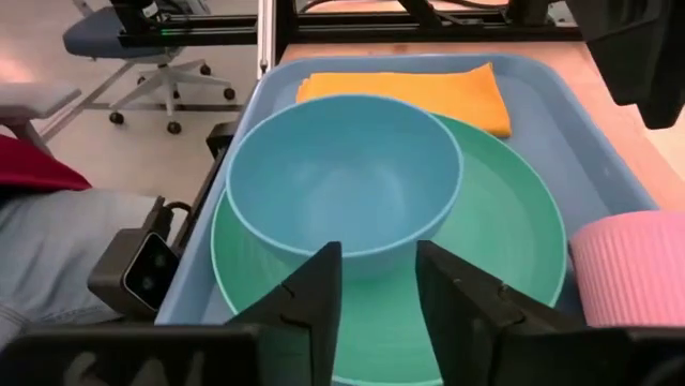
depth order point (428,260) vs point (632,59) - farther:
point (632,59)
estimated depth of point (157,139) (cm):
179.5
point (298,52) z distance from camera (cm):
52.3
deeper object, point (576,16) vs point (46,270):
point (46,270)
